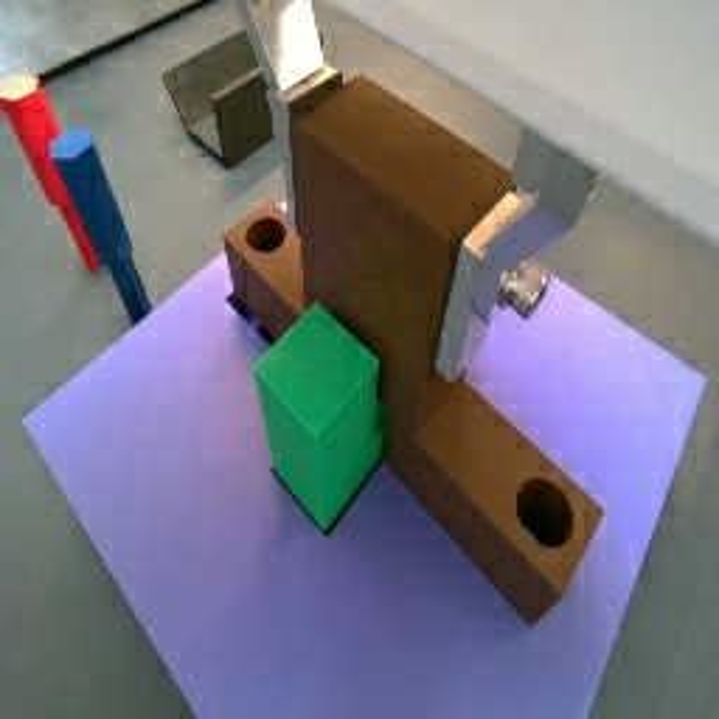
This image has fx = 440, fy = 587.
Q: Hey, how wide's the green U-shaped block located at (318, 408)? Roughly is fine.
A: 0.06 metres
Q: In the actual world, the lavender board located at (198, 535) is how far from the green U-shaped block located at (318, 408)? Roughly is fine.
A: 0.07 metres
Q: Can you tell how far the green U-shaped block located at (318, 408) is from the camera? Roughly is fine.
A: 0.14 metres
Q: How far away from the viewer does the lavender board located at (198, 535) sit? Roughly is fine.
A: 0.17 metres
